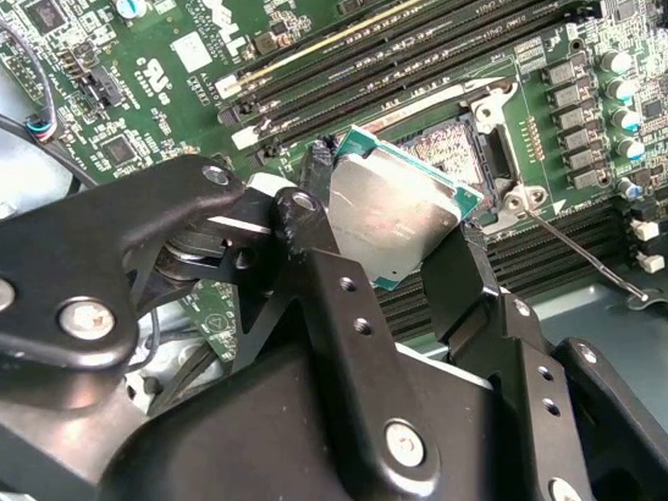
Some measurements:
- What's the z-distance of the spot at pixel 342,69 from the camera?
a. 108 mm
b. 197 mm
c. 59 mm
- b.
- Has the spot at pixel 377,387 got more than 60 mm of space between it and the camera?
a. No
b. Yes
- b.
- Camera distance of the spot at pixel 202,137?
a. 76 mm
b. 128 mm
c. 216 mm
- c.
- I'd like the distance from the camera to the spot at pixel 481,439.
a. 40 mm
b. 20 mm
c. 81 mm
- c.
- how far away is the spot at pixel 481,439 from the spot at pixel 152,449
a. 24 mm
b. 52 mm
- b.
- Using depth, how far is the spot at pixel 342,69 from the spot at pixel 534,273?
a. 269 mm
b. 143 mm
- b.
